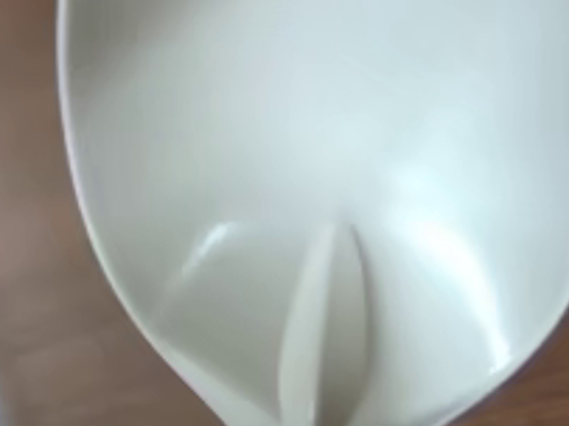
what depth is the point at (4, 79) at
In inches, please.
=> 8.7
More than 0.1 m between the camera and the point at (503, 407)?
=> Yes.
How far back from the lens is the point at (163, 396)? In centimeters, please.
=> 22.4
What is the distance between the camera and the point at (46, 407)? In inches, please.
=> 9.2
